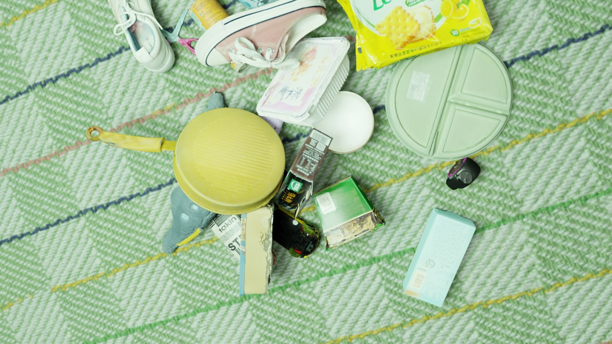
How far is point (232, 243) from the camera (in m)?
0.856
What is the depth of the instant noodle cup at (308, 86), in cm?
78.1
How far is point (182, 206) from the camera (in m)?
0.815
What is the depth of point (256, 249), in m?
0.791
